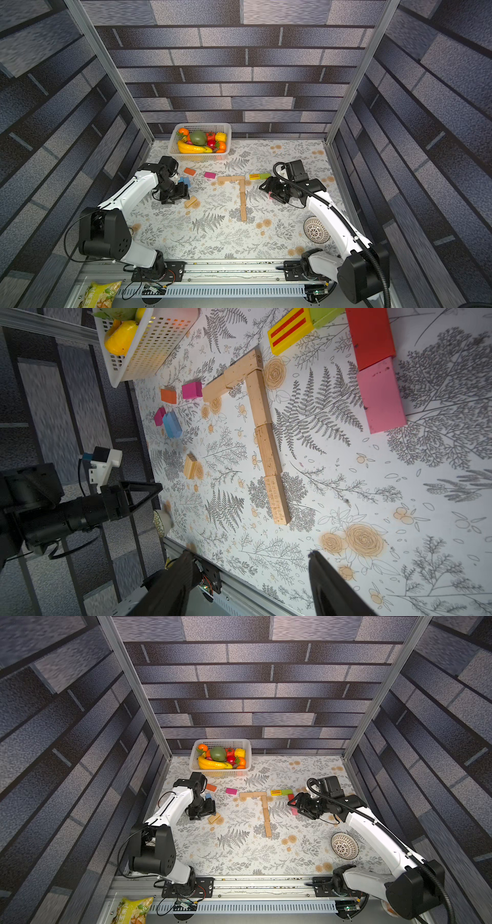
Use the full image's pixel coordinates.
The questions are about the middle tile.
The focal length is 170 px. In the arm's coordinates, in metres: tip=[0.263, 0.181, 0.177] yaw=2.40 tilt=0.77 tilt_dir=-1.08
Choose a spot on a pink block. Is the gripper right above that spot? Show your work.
Pink block: at (380, 398)
Spot straight below the gripper: (341, 482)
Offset right in the image ~ 0.028 m
Offset up in the image ~ 0.091 m
Image right, in the arm's axes = (cos(yaw), sin(yaw)) = (cos(2.40), sin(2.40)) = (-0.737, 0.675)
Image up, in the arm's axes = (-sin(yaw), cos(yaw)) = (-0.675, -0.737)
Move = offset right * image right + offset up * image up = 0.028 * (-0.737, 0.675) + 0.091 * (-0.675, -0.737) = (-0.082, -0.048) m
Target = tip + move = (0.263, 0.181) + (-0.082, -0.048) = (0.181, 0.133) m
Length of the move = sqrt((-0.082)**2 + (-0.048)**2) = 0.095 m
Lined up (within 0.02 m)? 0.095 >= 0.02, so no
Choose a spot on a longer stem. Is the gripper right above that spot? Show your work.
Longer stem: at (267, 449)
Spot straight below the gripper: (341, 482)
Offset right in the image ~ -0.104 m
Offset up in the image ~ 0.029 m
Image right, in the arm's axes = (cos(yaw), sin(yaw)) = (cos(2.40), sin(2.40)) = (-0.737, 0.675)
Image up, in the arm's axes = (-sin(yaw), cos(yaw)) = (-0.675, -0.737)
Move = offset right * image right + offset up * image up = -0.104 * (-0.737, 0.675) + 0.029 * (-0.675, -0.737) = (0.057, -0.092) m
Target = tip + move = (0.263, 0.181) + (0.057, -0.092) = (0.320, 0.089) m
Length of the move = sqrt(0.057**2 + (-0.092)**2) = 0.108 m
Lined up (within 0.02 m)? 0.108 >= 0.02, so no
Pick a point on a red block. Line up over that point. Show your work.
Red block: at (371, 337)
Spot straight below the gripper: (341, 482)
Offset right in the image ~ 0.013 m
Offset up in the image ~ 0.144 m
Image right, in the arm's axes = (cos(yaw), sin(yaw)) = (cos(2.40), sin(2.40)) = (-0.737, 0.675)
Image up, in the arm's axes = (-sin(yaw), cos(yaw)) = (-0.675, -0.737)
Move = offset right * image right + offset up * image up = 0.013 * (-0.737, 0.675) + 0.144 * (-0.675, -0.737) = (-0.107, -0.097) m
Target = tip + move = (0.263, 0.181) + (-0.107, -0.097) = (0.156, 0.084) m
Length of the move = sqrt((-0.107)**2 + (-0.097)**2) = 0.144 m
Already lined up (within 0.02 m)? 0.144 >= 0.02, so no
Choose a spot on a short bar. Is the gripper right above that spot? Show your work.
Short bar: at (234, 378)
Spot straight below the gripper: (341, 482)
Offset right in the image ~ -0.175 m
Offset up in the image ~ 0.134 m
Image right, in the arm's axes = (cos(yaw), sin(yaw)) = (cos(2.40), sin(2.40)) = (-0.737, 0.675)
Image up, in the arm's axes = (-sin(yaw), cos(yaw)) = (-0.675, -0.737)
Move = offset right * image right + offset up * image up = -0.175 * (-0.737, 0.675) + 0.134 * (-0.675, -0.737) = (0.039, -0.217) m
Target = tip + move = (0.263, 0.181) + (0.039, -0.217) = (0.302, -0.036) m
Length of the move = sqrt(0.039**2 + (-0.217)**2) = 0.220 m
Lined up (within 0.02 m)? 0.220 >= 0.02, so no
